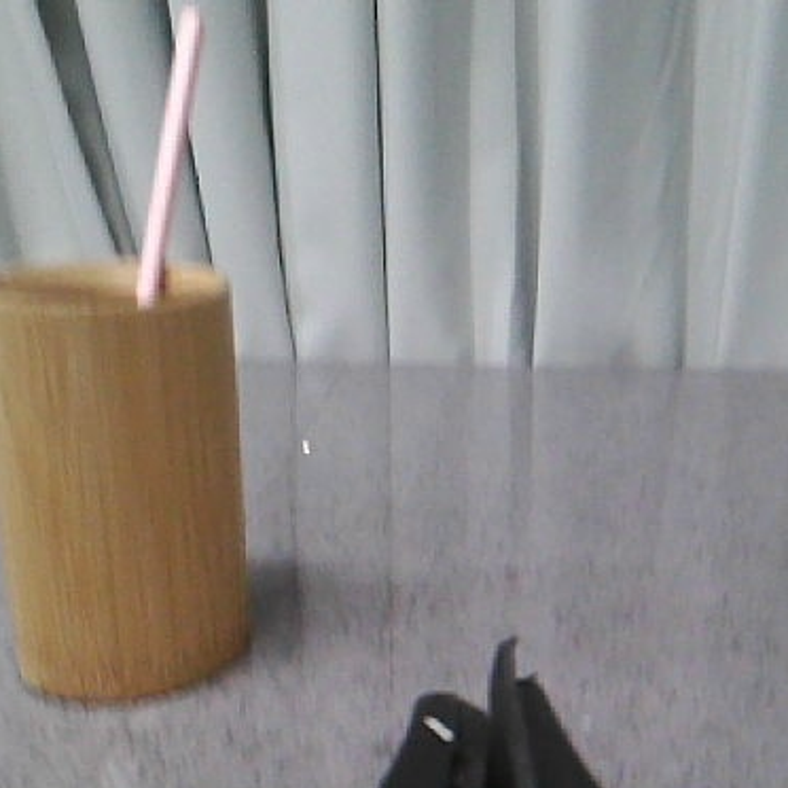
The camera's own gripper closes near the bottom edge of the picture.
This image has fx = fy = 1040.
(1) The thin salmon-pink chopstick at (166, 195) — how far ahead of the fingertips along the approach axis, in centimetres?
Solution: Around 28.9 centimetres to go.
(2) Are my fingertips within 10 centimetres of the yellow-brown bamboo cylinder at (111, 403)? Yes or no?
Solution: No
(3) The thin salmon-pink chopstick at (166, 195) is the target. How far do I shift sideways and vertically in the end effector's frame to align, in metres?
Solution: To line the gripper up with the thin salmon-pink chopstick at (166, 195) in its own frame, it should move 0.112 metres left and 0.036 metres up.
